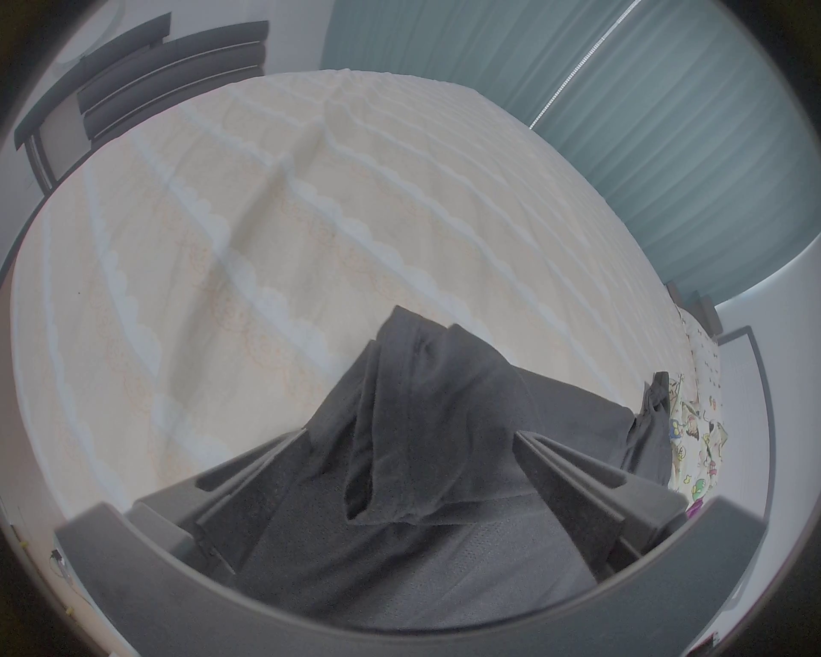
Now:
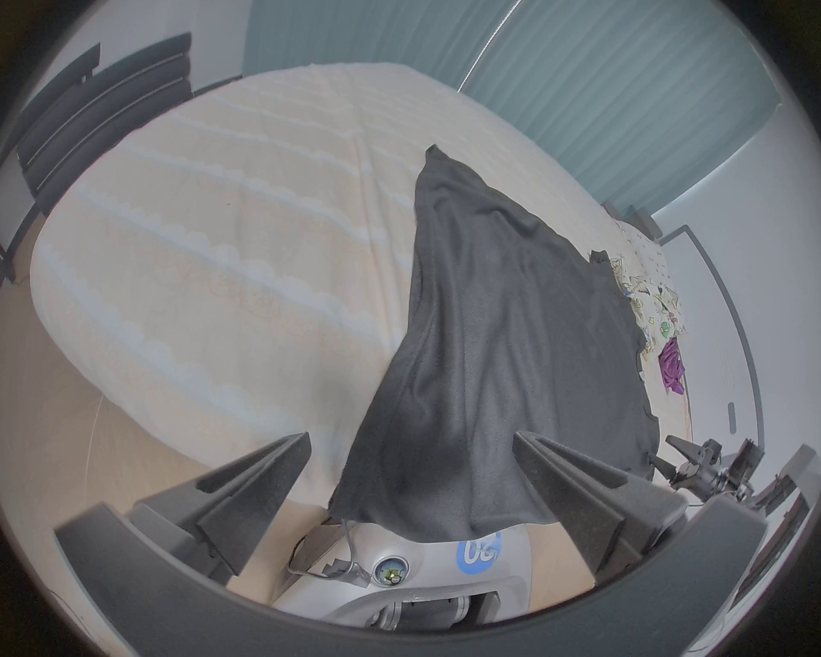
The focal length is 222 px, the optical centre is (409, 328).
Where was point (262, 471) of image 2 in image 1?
on the gripper
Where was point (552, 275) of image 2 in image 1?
hidden
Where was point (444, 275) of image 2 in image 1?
hidden
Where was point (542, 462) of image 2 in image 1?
on the gripper
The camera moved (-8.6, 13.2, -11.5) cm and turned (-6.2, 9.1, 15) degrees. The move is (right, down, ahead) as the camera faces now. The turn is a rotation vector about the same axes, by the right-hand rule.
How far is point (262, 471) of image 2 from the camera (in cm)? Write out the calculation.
Match in image 1: it moves with the camera, so can't triangulate
Depth by eye ≈ 5.6 cm
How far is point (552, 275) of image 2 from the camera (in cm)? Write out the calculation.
Match in image 1: hidden, so can't triangulate
Depth by eye ≈ 26.7 cm
